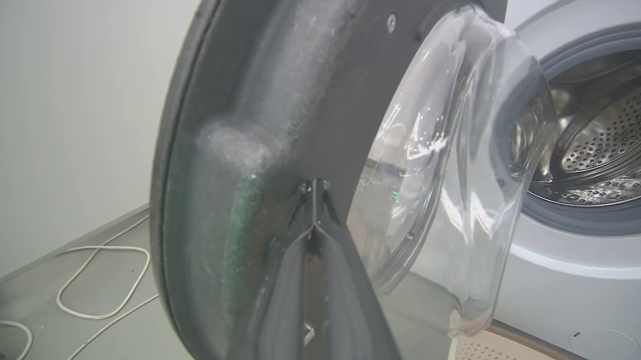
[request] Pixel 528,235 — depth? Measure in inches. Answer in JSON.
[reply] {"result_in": 19.4}
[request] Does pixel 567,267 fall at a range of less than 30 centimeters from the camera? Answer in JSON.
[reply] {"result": false}
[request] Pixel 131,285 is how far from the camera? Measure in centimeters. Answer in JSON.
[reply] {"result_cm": 66.9}
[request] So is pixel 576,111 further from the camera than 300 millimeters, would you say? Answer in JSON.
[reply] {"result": true}
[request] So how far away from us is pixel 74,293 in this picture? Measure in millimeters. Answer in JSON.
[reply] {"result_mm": 647}
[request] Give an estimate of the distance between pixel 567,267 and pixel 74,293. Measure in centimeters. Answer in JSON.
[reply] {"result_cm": 115.9}
